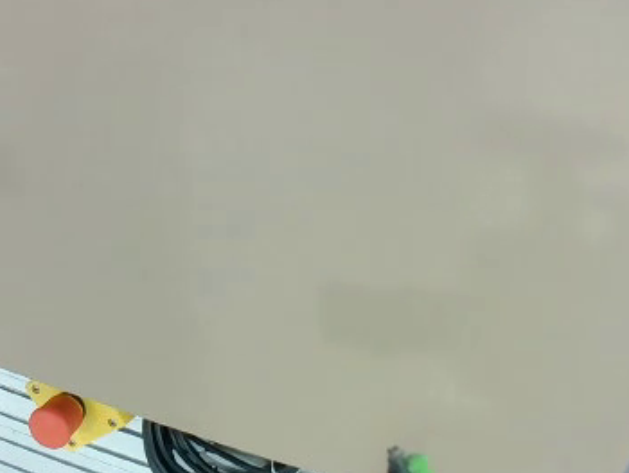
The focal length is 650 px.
(1) does the camera sit more than 25 inches from the surface at (620, 114)
True or false?
Solution: false
(2) Give the depth of the surface at (432, 200) relative to the camera.
Solution: 14.5 inches
(3) Along the viewing direction, how far away is the surface at (162, 403)?
Solution: 16.1 inches
(4) How far does the camera sit from the surface at (83, 376)?
Solution: 16.1 inches
(5) Camera-to-surface at (22, 348) range?
Solution: 16.2 inches
(6) Give the 3D distance separating the surface at (83, 376) and the surface at (371, 126).
Solution: 9.8 inches
(7) Checking: how far is the surface at (547, 98) from my camera right now?
Solution: 13.8 inches
